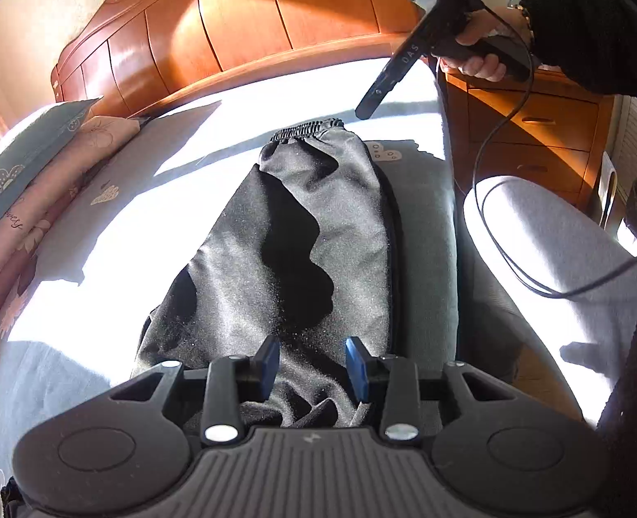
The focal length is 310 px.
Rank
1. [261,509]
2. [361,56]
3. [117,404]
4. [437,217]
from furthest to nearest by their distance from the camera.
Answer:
[361,56], [437,217], [117,404], [261,509]

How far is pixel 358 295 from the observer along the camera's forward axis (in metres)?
0.246

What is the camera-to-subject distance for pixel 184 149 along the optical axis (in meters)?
0.604

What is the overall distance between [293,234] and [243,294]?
75 mm

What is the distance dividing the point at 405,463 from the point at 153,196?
578 mm

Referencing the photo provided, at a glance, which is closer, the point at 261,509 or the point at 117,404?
the point at 261,509

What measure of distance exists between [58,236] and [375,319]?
822 mm

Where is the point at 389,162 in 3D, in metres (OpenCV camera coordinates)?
(0.089, -0.120, 0.362)

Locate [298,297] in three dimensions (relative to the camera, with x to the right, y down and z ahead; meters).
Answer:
(-0.017, 0.032, 0.256)

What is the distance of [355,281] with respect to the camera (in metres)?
0.254

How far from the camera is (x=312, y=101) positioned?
56.6 centimetres

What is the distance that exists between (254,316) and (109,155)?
0.943 meters

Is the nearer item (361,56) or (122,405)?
(122,405)

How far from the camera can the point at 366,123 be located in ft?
1.463

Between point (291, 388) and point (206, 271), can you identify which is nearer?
point (291, 388)

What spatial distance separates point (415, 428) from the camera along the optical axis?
0.195 feet

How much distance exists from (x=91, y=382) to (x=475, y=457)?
0.390 m

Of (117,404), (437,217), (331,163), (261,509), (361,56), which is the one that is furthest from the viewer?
(361,56)

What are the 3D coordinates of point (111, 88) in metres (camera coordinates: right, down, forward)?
(-0.849, -0.719, 0.908)

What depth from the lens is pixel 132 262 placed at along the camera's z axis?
15.16 inches

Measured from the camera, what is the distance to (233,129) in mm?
588

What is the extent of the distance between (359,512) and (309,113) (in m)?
0.580

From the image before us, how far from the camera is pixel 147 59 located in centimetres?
80.3
